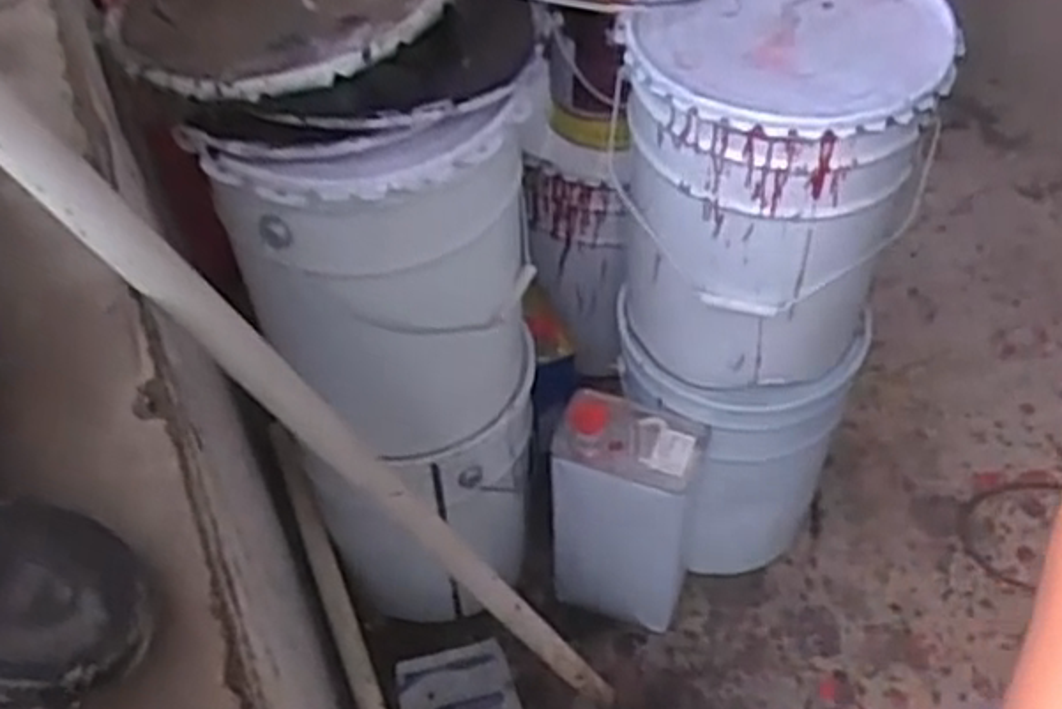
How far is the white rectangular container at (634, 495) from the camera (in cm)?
137.5
